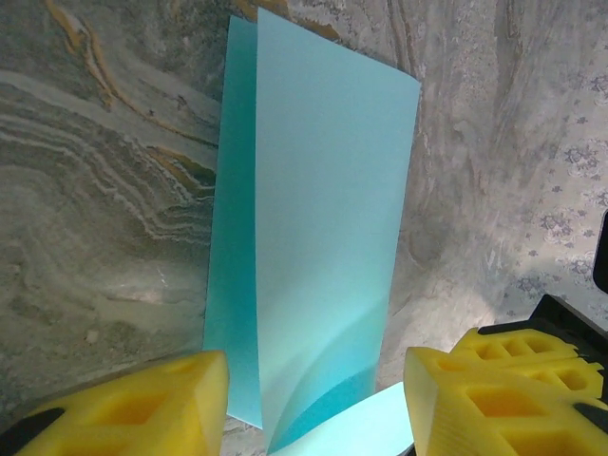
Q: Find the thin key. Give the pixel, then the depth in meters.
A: I don't see a thin key.
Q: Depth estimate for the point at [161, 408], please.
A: around 0.065 meters
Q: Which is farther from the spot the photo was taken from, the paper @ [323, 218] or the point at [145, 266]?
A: the paper @ [323, 218]
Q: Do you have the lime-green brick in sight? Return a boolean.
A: false
